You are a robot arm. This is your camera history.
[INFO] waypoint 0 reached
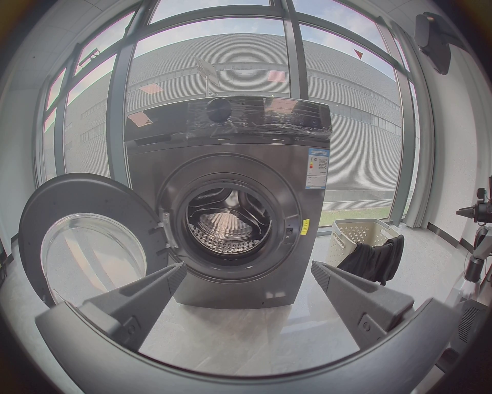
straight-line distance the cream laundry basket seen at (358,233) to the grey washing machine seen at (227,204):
33.1 in
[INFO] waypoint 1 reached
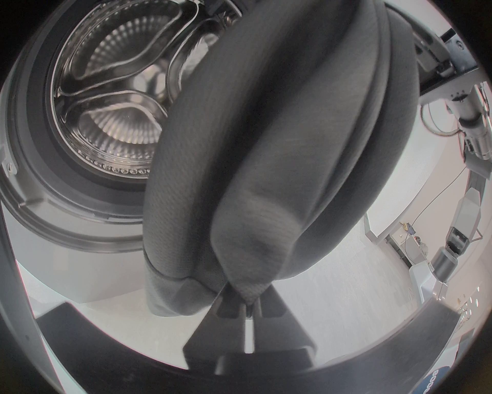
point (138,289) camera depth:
10.5 in
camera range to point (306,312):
16.1 in
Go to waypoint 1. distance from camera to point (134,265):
7.6 in
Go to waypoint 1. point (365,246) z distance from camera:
42.4 in
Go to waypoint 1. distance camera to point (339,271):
25.8 in
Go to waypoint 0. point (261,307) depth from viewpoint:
20.7 in
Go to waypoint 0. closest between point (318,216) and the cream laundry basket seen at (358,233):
Point (318,216)
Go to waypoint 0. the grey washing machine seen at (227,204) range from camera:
26.4 in
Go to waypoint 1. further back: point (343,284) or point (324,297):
Point (343,284)
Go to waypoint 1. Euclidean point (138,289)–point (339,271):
39.0 in
